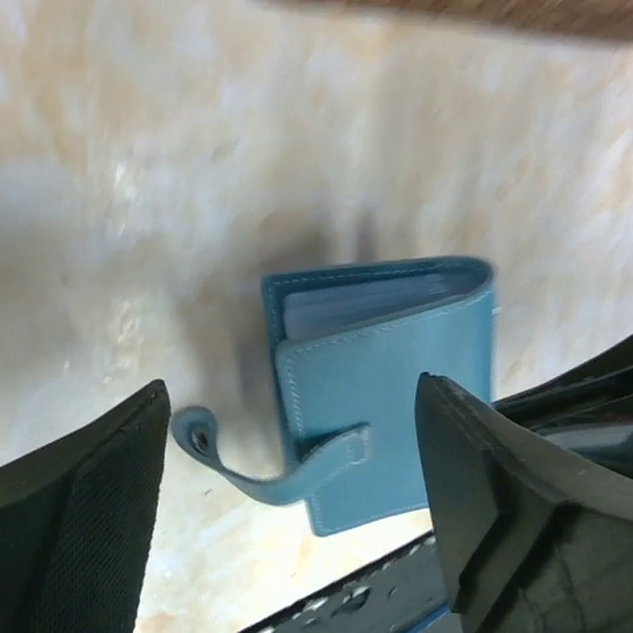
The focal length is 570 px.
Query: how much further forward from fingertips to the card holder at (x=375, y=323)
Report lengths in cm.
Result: 3 cm
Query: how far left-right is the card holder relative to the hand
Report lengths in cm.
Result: Right by 2 cm
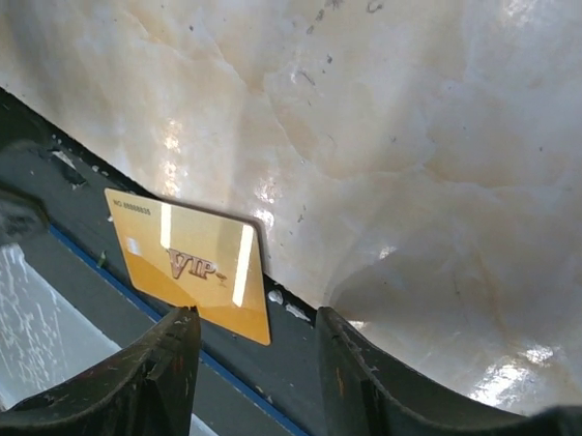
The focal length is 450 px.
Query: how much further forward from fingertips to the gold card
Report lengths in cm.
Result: 4 cm
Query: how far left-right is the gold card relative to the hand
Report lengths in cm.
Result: Left by 3 cm
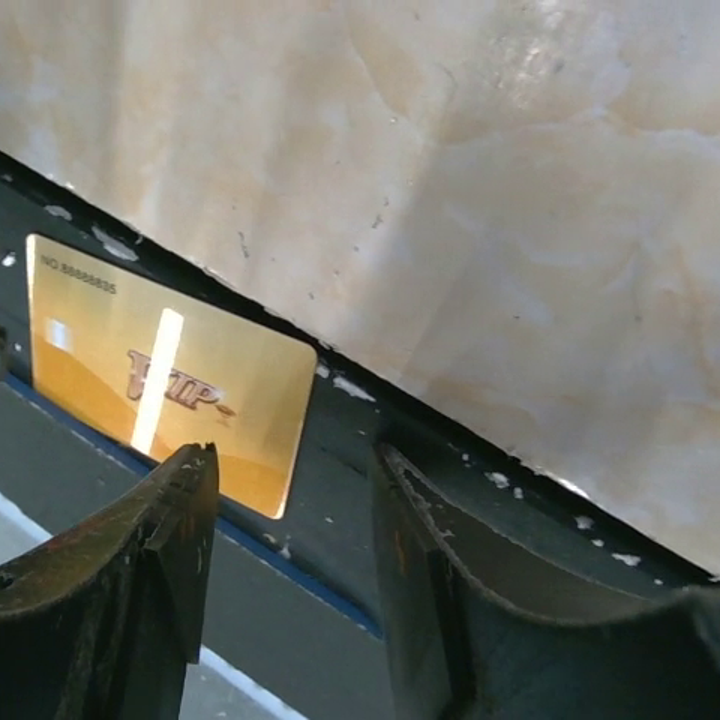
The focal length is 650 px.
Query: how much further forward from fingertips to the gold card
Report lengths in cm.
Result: 3 cm
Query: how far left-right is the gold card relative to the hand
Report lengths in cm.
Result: Left by 3 cm
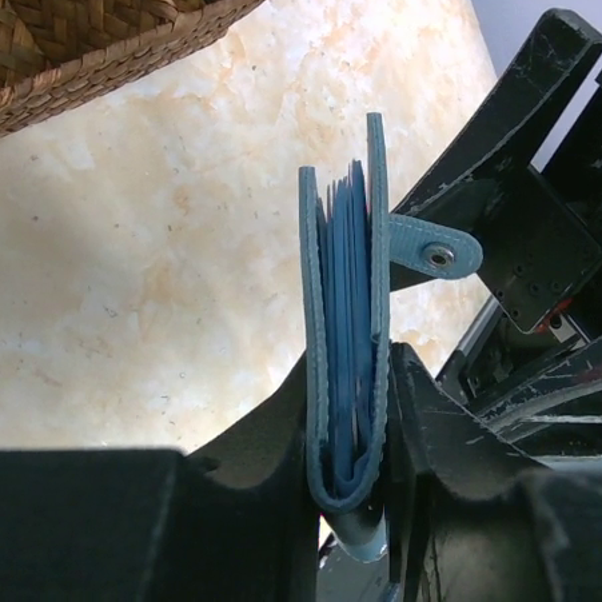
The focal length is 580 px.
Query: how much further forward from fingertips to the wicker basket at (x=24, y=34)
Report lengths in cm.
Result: 16 cm
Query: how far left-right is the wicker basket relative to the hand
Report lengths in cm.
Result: Left by 14 cm
